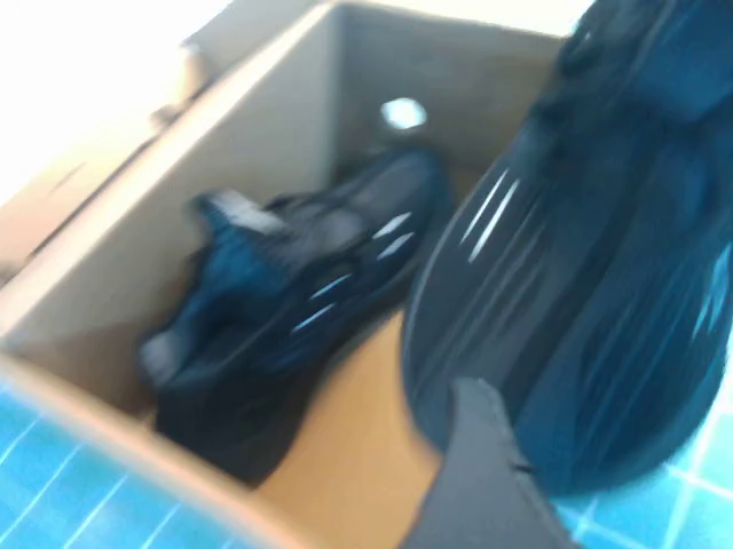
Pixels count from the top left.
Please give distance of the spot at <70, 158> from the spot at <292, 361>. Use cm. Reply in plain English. Between the spot at <70, 158> and the spot at <292, 361>, the distance is 29.5 centimetres.
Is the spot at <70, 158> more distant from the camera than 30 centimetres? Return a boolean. true
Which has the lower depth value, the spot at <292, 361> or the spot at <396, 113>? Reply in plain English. Comparing the spot at <292, 361> and the spot at <396, 113>, the smaller distance from the camera belongs to the spot at <292, 361>.
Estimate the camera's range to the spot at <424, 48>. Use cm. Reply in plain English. The estimated depth of the spot at <424, 48> from the camera is 45.9 centimetres.
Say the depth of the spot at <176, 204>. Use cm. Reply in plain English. Along the camera's viewing axis, the spot at <176, 204> is 39.1 centimetres out.
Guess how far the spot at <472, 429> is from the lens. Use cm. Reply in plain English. The range from the camera to the spot at <472, 429> is 9.4 centimetres.
